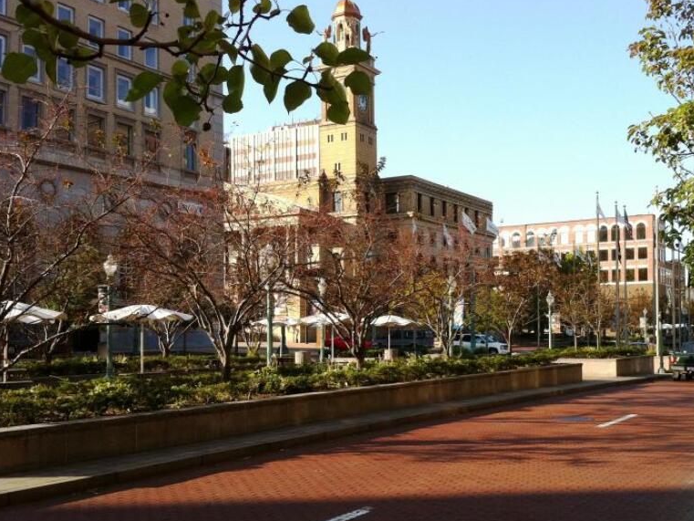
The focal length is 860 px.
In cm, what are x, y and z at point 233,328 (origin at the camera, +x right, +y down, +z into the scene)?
(-267, 158, 2005)

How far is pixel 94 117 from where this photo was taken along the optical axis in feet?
184

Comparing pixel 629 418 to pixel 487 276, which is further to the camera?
pixel 487 276

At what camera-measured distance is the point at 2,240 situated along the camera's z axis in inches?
722

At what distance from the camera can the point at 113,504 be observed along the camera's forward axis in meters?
10.3

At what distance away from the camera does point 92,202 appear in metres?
20.4

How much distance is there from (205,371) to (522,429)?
14.0 meters

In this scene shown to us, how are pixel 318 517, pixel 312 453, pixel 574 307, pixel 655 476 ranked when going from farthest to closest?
pixel 574 307 > pixel 312 453 > pixel 655 476 > pixel 318 517

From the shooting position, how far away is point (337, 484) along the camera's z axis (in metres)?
11.6

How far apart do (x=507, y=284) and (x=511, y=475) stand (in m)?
44.0

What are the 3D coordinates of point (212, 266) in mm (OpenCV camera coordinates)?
(-3979, 188, 25197)

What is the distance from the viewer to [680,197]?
13.4m

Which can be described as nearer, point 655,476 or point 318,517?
point 318,517

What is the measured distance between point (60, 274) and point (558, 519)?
17.1 metres

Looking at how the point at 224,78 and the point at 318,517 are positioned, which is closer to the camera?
the point at 224,78

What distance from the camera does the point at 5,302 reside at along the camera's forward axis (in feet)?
65.2

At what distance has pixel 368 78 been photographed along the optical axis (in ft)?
14.2

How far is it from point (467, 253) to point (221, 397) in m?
28.4

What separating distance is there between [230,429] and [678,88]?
383 inches

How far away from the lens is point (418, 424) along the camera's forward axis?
752 inches

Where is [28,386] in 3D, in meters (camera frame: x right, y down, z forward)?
(-8.66, 3.42, 23.24)

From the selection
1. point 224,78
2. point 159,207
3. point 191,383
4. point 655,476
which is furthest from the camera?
point 159,207

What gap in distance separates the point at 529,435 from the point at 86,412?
8701 mm
